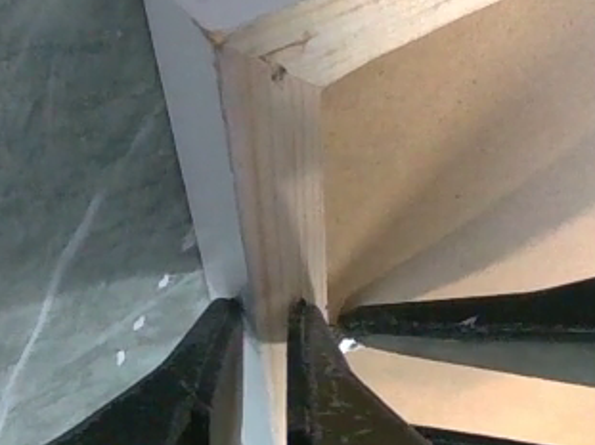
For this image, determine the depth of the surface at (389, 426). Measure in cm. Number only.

8.9

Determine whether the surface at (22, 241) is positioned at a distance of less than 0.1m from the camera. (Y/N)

N.

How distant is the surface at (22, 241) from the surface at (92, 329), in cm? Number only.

2.9

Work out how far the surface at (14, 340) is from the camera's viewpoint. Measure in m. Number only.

0.141

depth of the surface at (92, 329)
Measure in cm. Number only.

15.1

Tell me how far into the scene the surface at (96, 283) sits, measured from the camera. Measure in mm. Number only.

143

